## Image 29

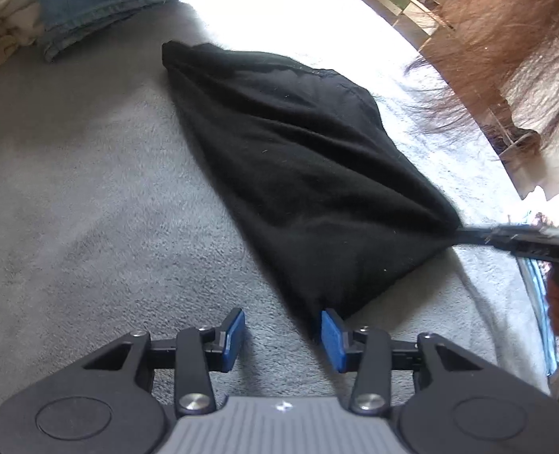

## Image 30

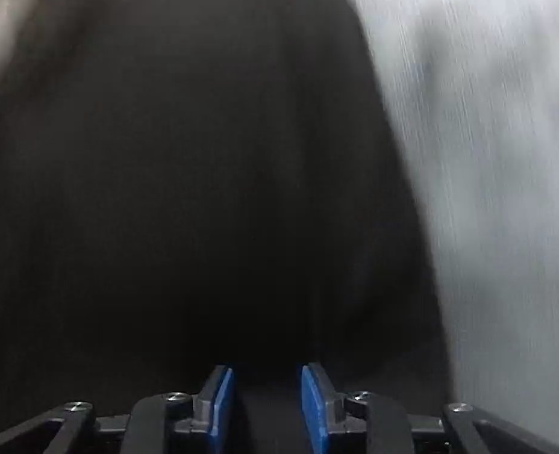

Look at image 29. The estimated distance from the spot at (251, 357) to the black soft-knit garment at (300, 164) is 12.6 cm.
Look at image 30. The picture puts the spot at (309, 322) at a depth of 15.7 cm.
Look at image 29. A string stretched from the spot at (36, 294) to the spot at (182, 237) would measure 8.4 cm.
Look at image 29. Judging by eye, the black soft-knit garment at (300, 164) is 19.8 cm from the camera.
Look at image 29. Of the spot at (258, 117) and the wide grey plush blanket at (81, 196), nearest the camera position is the wide grey plush blanket at (81, 196).
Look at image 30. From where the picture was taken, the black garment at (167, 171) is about 18.3 cm away.
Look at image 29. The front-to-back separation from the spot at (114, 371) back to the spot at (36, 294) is 3.6 cm.
